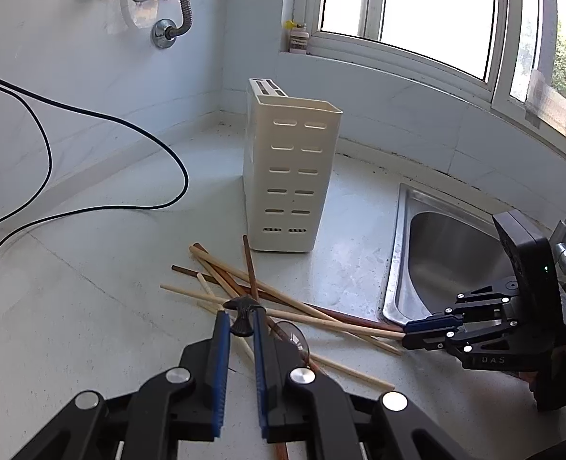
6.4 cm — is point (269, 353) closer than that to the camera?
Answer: no
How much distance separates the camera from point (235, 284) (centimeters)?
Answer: Estimated at 28.6 cm.
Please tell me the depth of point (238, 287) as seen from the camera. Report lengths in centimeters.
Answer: Estimated at 28.3 cm.
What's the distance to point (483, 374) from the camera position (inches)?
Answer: 9.2 in, roughly.
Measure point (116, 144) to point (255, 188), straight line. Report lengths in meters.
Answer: It's about 0.336 m.
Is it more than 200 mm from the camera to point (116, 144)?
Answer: yes
